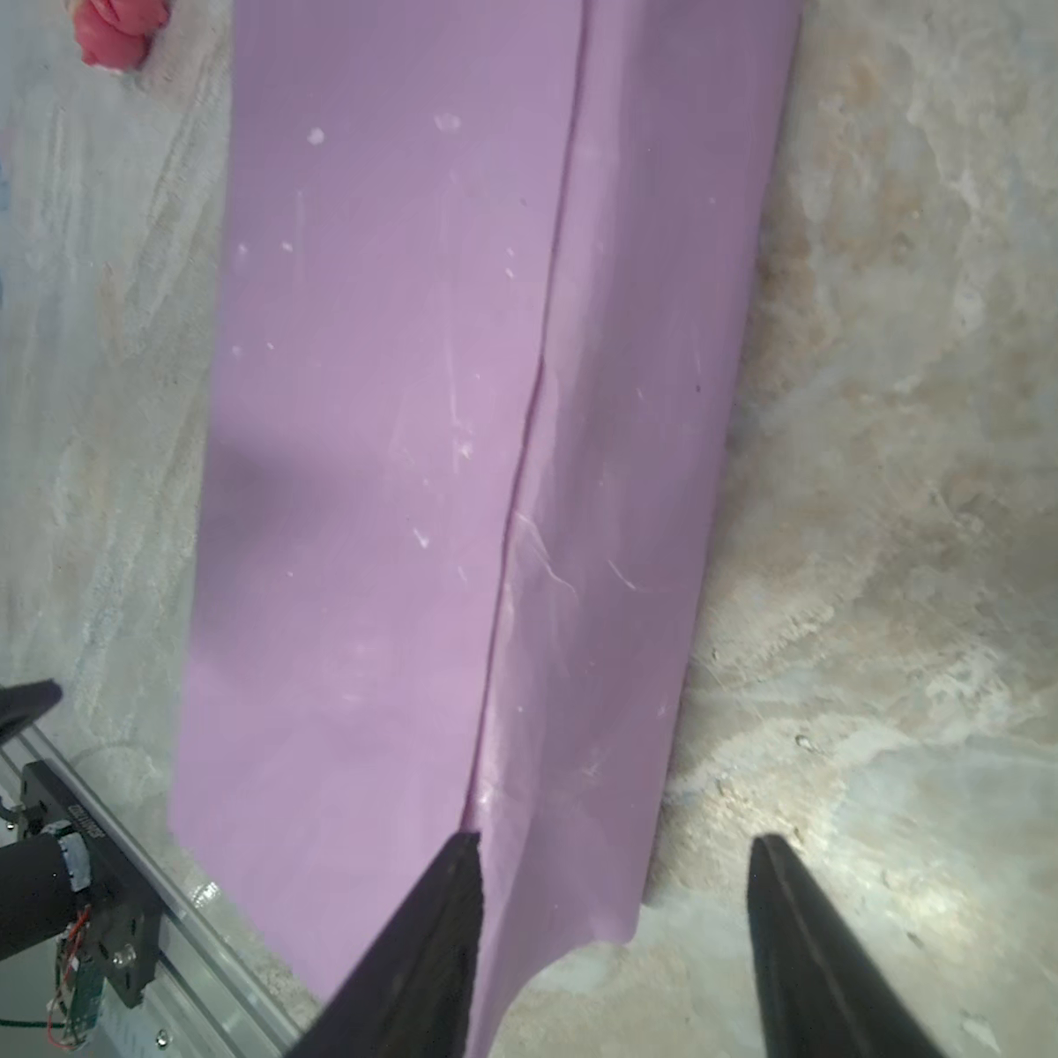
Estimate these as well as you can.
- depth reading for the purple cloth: 12cm
